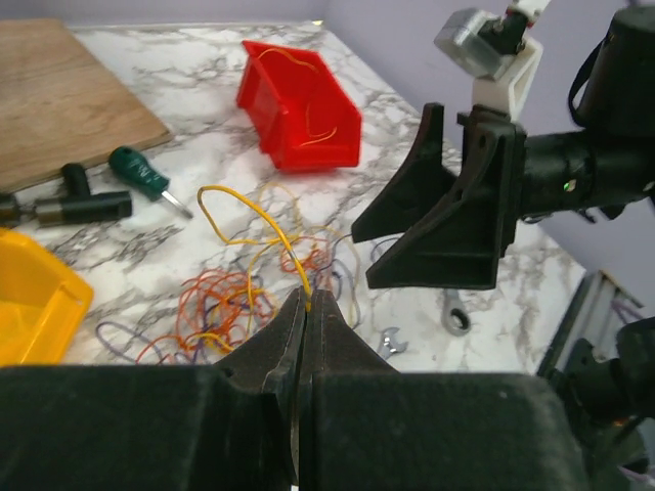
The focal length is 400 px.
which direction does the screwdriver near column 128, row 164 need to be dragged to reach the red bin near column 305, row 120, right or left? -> right
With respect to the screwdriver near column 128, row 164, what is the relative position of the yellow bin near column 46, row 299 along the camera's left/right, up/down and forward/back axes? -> left: 1.6 centimeters / down: 12.1 centimeters / back: 9.1 centimeters
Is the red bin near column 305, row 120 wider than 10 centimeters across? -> yes
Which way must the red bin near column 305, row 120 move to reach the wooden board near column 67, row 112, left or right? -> left
